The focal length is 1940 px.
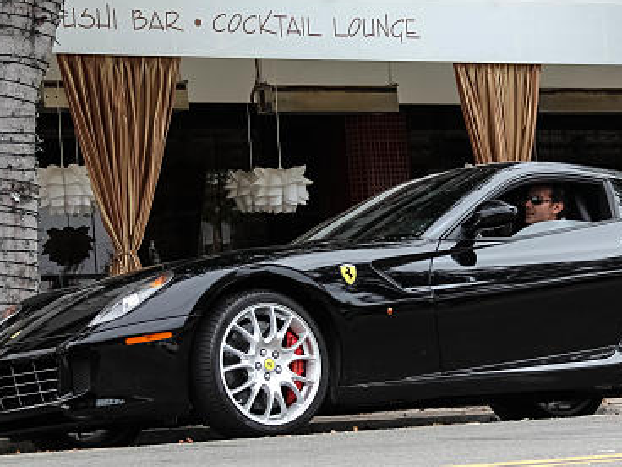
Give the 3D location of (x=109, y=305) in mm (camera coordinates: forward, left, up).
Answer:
(9071, 942, -335)

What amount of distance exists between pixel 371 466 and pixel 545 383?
255 cm

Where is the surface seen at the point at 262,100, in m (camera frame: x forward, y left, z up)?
(18.26, 0.45, 1.25)

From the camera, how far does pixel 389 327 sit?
9390 mm

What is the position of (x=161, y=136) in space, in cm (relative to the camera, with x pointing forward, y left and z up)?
(1476, 114, 74)

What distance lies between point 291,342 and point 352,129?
10864mm

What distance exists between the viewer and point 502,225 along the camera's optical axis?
9792 millimetres

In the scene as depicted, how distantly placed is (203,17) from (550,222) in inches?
183

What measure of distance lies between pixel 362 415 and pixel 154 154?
3351mm

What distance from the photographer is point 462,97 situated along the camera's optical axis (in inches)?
609

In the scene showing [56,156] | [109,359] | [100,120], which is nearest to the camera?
[109,359]

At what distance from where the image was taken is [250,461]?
777 cm

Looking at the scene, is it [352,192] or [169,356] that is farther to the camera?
[352,192]

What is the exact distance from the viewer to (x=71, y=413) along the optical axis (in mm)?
8947

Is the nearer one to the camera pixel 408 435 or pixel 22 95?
pixel 408 435

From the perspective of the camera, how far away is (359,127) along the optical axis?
19985mm

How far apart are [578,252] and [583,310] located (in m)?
0.30

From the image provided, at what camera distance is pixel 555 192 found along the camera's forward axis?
405 inches

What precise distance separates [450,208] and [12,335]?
7.49 ft

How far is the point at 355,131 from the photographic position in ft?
65.6

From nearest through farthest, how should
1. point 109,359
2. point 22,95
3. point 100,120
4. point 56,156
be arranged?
point 109,359 → point 22,95 → point 100,120 → point 56,156

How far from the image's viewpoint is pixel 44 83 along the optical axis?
17101mm

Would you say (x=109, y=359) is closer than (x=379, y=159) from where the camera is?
Yes
